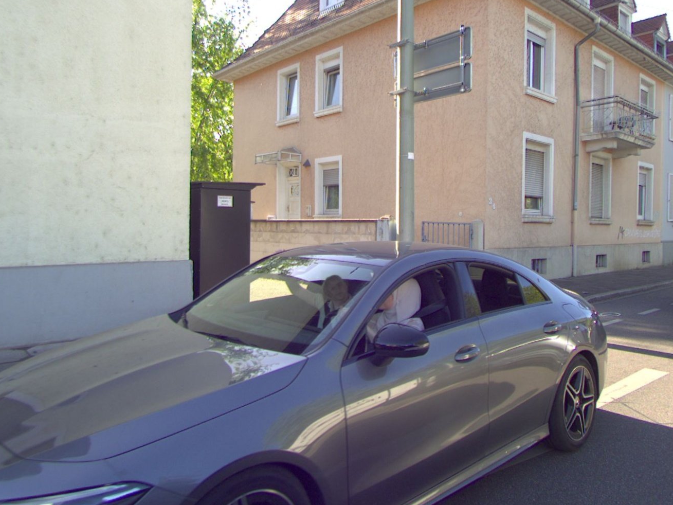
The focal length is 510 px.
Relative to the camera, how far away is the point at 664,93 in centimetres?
2025

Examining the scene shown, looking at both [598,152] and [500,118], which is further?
[598,152]

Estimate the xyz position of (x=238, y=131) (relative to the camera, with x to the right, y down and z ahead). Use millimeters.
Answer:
(-3992, -4718, 20396)

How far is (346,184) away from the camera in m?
15.7

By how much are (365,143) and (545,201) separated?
5.32 meters

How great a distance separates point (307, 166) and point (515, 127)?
6.92 m

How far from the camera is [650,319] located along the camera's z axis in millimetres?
8860

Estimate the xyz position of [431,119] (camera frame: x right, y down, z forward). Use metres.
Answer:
(2.47, -3.36, 13.32)

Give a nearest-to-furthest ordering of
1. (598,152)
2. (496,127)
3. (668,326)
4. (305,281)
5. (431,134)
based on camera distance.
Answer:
(305,281), (668,326), (496,127), (431,134), (598,152)

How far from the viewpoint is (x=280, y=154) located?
16.7 meters

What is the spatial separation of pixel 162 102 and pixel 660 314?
9116 mm

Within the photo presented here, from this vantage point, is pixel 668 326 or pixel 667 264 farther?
pixel 667 264

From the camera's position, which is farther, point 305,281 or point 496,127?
point 496,127

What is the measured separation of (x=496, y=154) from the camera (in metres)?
12.4

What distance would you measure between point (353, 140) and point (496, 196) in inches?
193

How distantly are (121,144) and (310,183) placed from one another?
1083cm

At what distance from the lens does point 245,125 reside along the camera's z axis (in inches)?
787

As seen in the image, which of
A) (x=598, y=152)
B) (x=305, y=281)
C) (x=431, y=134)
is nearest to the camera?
(x=305, y=281)

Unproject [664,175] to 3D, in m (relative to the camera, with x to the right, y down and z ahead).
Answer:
(12.91, -2.94, 20.53)

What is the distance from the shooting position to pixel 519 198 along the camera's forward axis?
1316cm

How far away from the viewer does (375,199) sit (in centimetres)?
1486

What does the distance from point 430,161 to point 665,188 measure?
1274 cm

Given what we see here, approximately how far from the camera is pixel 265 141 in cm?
1897
